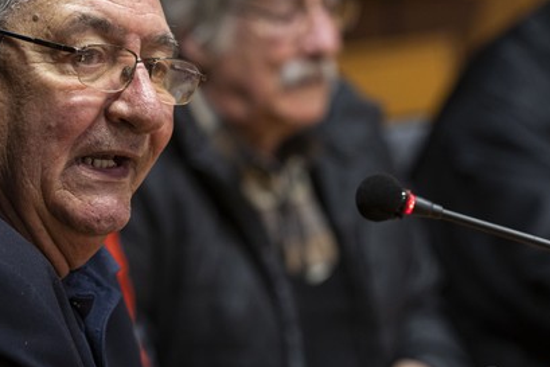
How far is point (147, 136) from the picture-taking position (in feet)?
4.26

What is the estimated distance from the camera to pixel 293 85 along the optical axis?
8.27 ft

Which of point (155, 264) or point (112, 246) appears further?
point (155, 264)

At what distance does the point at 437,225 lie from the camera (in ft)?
9.82

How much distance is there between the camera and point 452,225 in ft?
9.55

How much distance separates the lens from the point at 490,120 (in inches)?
117

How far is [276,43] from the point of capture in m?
2.54

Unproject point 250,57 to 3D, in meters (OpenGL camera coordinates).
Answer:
(-0.04, 0.23, -2.53)

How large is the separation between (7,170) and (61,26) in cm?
13

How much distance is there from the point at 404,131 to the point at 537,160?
384 millimetres

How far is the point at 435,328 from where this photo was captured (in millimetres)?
2662

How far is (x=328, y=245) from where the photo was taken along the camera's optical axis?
2.55 meters

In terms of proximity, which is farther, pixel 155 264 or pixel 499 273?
pixel 499 273

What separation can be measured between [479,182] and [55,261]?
5.64 feet

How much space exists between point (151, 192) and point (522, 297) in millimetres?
853

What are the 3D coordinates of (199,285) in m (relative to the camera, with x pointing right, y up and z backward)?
(-0.13, -0.17, -2.37)

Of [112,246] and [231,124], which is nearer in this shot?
[112,246]

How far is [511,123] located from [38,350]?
196 centimetres

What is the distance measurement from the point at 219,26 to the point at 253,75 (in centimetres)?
12

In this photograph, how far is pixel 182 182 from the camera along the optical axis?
2.42 metres

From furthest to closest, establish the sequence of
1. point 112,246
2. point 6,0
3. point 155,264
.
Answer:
point 155,264 → point 112,246 → point 6,0

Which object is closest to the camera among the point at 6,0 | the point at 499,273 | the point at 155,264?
the point at 6,0

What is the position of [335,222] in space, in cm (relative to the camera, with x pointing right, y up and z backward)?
(11, -7, -255)
